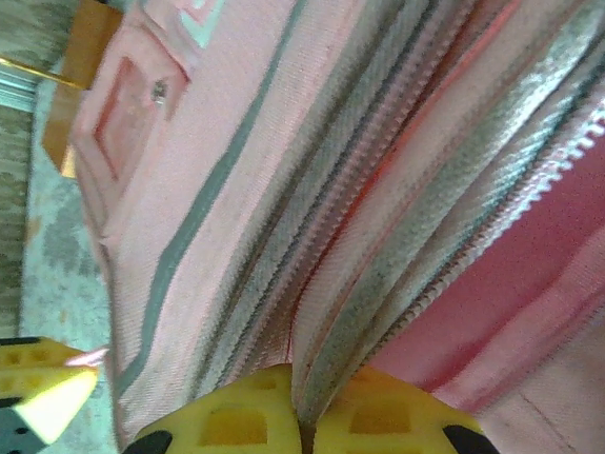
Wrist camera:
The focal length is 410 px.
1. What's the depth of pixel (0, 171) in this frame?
About 69.8 centimetres from the camera.
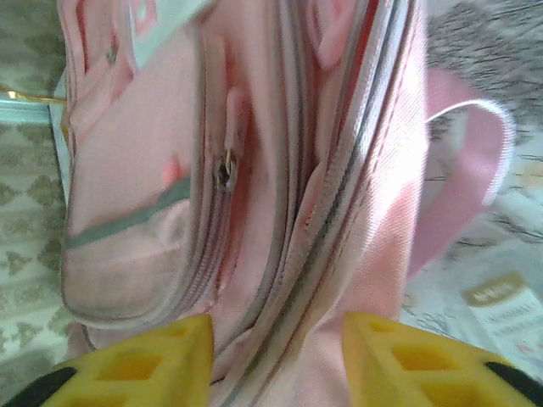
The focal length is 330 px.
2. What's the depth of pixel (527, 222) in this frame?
About 13.7 centimetres from the camera.
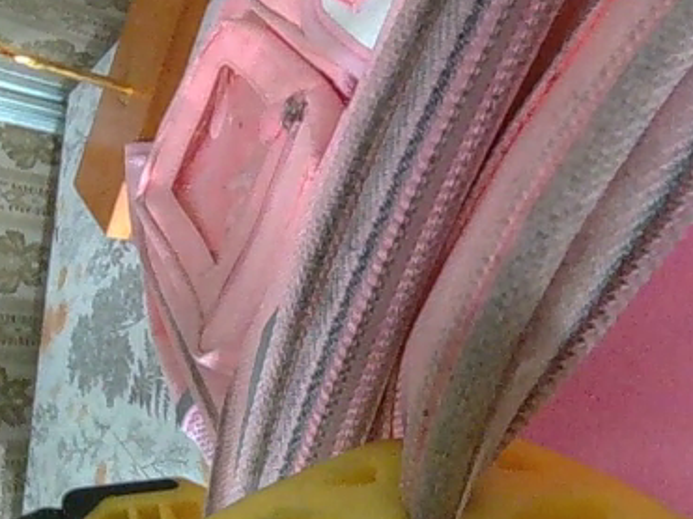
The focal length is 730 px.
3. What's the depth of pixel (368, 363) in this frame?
About 8.6 centimetres from the camera.
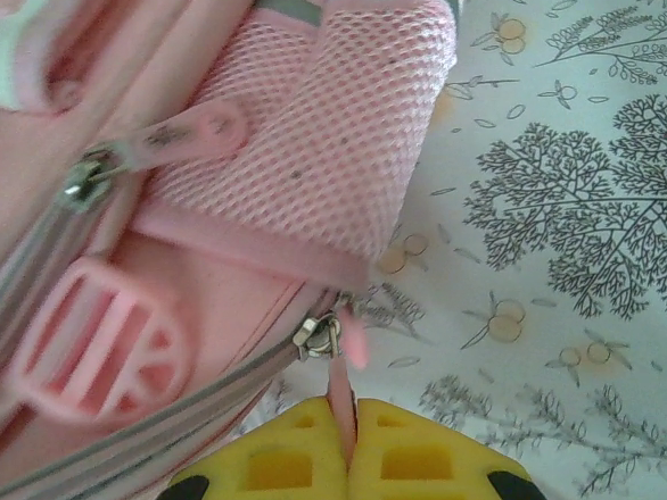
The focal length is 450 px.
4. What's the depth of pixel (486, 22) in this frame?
About 18.4 centimetres from the camera.
